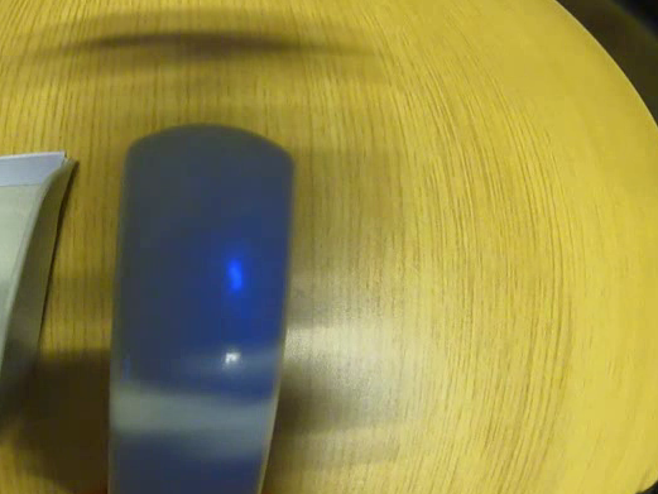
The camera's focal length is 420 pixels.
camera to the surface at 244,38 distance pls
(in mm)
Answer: Estimated at 159 mm.
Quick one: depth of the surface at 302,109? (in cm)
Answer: About 16.2 cm from the camera.
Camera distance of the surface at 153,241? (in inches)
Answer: Roughly 2.7 in.
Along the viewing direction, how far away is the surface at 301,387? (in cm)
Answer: Roughly 14.5 cm from the viewpoint.
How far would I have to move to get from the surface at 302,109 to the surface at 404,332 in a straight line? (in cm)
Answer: My estimate is 10.8 cm.
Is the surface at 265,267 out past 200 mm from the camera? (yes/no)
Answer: no
